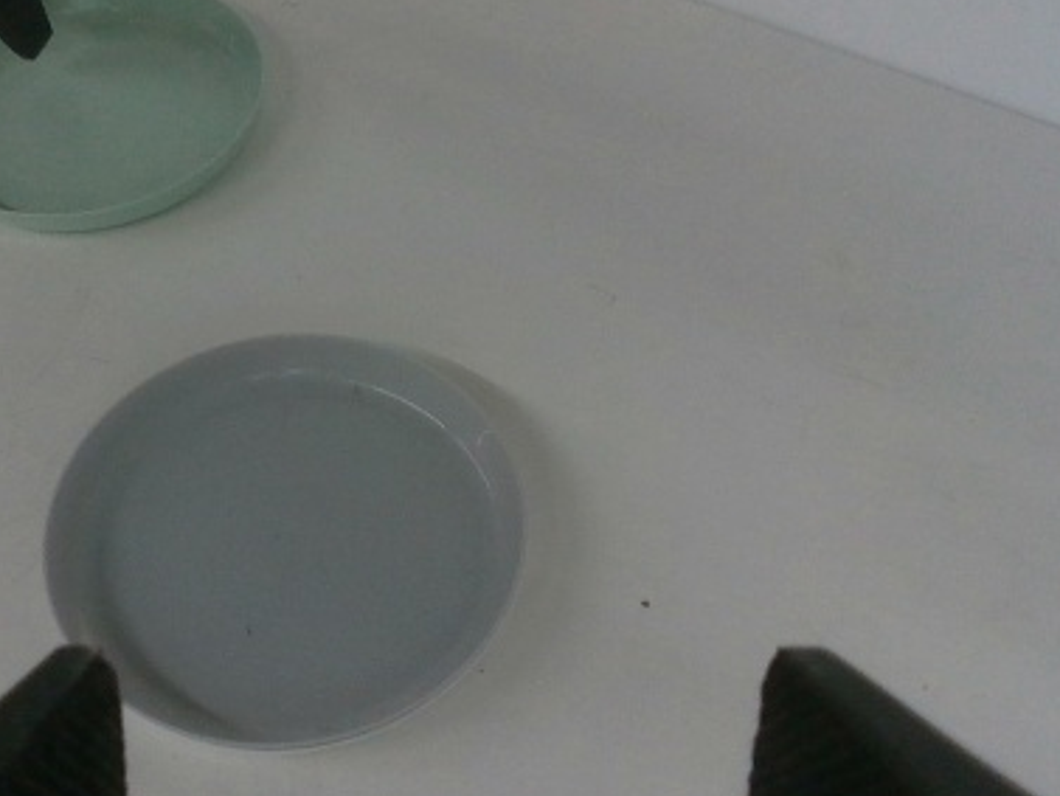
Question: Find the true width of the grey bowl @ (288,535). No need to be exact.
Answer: 18 centimeters.

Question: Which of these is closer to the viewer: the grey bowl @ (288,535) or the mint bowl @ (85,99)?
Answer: The grey bowl.

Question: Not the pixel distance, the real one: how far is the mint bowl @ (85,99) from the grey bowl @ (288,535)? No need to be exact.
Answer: 29 centimeters.

